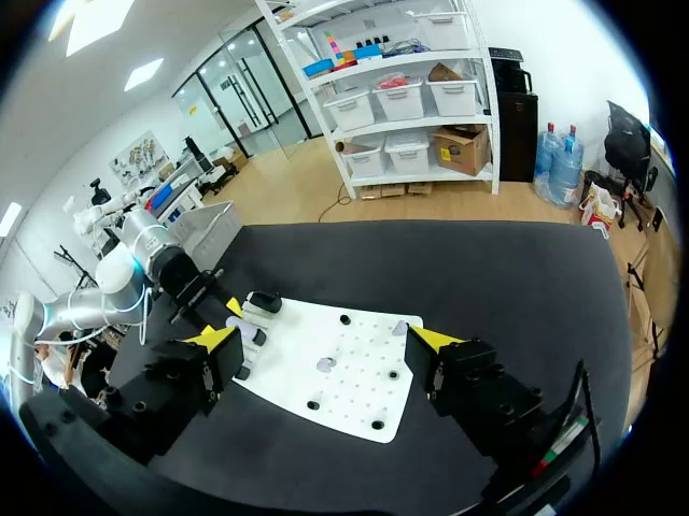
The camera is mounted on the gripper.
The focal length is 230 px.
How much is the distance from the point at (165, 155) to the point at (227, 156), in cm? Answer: Around 145.0 cm.
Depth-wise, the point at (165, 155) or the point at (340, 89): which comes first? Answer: The point at (340, 89).
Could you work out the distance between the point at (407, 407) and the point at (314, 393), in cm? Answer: Around 11.1 cm.
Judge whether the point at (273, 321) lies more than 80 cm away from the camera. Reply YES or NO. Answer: NO.
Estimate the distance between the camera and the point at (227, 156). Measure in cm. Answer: Around 358.4 cm.
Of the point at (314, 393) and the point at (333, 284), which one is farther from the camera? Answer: The point at (333, 284).
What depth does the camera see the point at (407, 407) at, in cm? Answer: Around 19.3 cm.
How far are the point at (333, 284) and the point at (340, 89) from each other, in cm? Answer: Around 179.8 cm.
